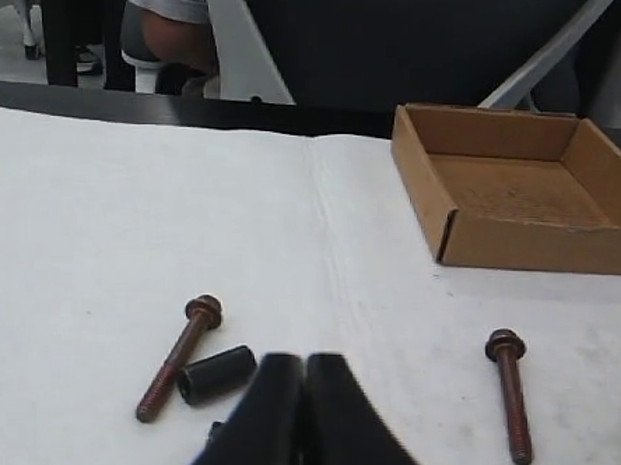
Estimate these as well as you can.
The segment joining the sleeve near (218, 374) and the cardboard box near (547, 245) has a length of 0.223 metres.
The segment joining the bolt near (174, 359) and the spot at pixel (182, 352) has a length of 0.006 metres.
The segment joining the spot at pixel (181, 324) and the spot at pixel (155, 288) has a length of 0.033 metres.
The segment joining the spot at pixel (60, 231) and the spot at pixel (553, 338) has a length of 0.292 metres.
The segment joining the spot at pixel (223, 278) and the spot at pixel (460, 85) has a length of 0.465 metres.
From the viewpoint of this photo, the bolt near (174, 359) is 0.324 metres away.
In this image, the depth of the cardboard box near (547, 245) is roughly 0.425 metres.
